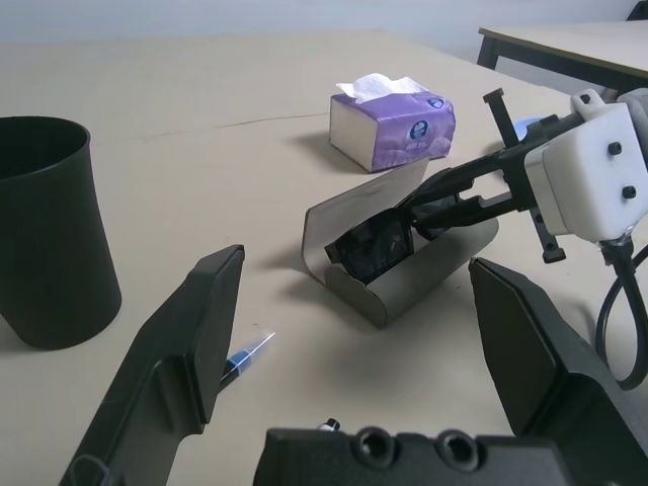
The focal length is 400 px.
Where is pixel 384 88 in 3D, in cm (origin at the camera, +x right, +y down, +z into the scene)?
(7.3, -18.4, 46.9)

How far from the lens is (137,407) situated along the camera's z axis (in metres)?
0.068

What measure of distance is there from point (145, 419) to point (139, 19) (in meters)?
1.083

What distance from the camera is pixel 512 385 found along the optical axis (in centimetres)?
9.6

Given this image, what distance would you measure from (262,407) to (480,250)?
23.2 centimetres

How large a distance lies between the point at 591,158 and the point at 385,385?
6.35 inches

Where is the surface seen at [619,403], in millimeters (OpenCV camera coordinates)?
(54, 29, 71)

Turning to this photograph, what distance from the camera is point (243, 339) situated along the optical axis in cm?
26.3

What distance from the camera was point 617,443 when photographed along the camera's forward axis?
0.069 metres

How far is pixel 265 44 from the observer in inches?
37.04

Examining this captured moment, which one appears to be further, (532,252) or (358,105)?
(358,105)

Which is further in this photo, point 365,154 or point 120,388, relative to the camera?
point 365,154

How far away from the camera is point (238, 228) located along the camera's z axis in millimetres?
360

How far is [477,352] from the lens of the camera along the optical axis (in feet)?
0.865

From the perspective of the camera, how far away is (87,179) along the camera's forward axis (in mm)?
212

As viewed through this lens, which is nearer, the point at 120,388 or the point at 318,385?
the point at 120,388

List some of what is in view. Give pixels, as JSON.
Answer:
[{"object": "open glasses case", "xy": [415, 278]}]

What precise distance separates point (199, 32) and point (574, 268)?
997 millimetres
